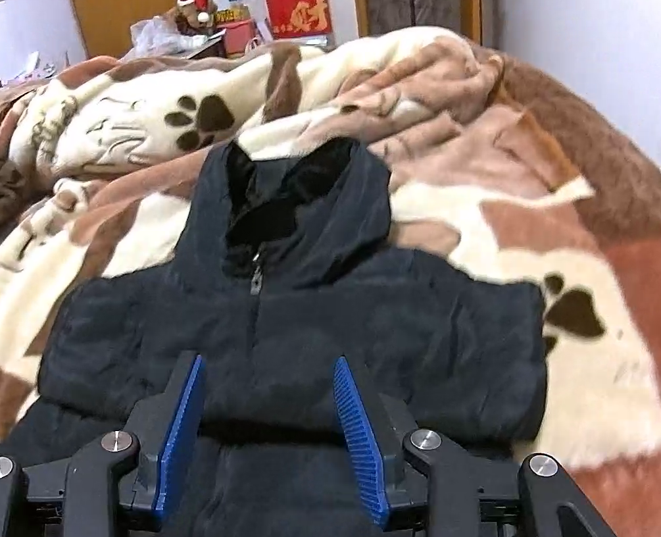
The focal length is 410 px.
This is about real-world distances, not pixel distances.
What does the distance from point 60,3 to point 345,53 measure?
2.153 m

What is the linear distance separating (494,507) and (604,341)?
38.6 centimetres

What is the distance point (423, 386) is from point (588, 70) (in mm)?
1881

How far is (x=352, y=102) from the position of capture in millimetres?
698

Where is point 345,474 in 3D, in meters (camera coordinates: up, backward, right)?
(-0.157, -0.281, 0.016)

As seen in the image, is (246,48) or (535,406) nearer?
(535,406)

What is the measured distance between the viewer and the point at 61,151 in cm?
68.3

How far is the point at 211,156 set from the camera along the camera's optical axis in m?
0.538

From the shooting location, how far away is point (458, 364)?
1.065ft

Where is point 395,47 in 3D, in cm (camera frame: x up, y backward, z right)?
(48.2, -79.4, 15.9)

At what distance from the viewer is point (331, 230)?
17.52 inches

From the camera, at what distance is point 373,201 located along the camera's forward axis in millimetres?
447

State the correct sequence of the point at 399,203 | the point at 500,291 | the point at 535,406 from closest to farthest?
the point at 535,406 → the point at 500,291 → the point at 399,203

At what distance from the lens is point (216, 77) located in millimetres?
706

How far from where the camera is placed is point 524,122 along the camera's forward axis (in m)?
0.721

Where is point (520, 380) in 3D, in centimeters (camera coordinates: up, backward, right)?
(-9.4, -31.1, 16.5)

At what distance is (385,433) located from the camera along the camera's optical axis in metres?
0.083

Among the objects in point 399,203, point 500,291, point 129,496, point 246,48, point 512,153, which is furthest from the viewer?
point 246,48

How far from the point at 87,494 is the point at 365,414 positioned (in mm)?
63

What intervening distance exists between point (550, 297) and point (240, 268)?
14.19 inches

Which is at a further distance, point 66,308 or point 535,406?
point 66,308

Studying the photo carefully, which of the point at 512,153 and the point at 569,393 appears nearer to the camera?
the point at 569,393

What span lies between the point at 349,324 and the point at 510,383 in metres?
0.150
